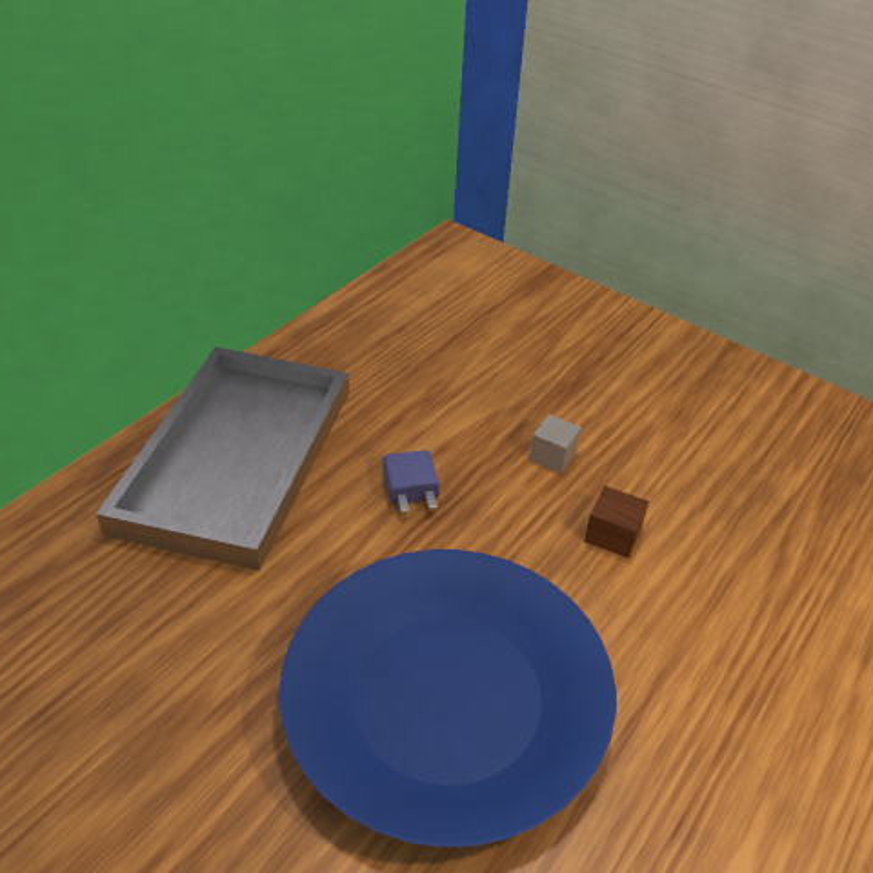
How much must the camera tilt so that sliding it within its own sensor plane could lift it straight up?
43 deg.

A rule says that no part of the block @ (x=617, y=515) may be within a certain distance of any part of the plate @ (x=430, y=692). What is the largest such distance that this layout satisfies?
2.6 inches.

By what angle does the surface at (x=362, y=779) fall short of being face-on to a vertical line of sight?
27 deg.

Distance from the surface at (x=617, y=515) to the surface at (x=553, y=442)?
3.5 inches.

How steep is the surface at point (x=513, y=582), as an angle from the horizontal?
28 deg.

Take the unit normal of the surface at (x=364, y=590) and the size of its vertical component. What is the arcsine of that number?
62 deg.

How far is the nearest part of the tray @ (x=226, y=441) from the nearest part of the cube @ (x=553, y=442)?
6.7 inches.

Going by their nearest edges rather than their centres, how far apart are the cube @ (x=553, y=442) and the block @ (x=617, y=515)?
1.9 inches.

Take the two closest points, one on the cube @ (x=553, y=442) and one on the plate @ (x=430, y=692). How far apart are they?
4.9 inches.

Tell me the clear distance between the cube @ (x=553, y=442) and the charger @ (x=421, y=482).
3.3 inches.

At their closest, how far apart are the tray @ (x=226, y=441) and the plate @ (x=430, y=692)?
2.5 inches.

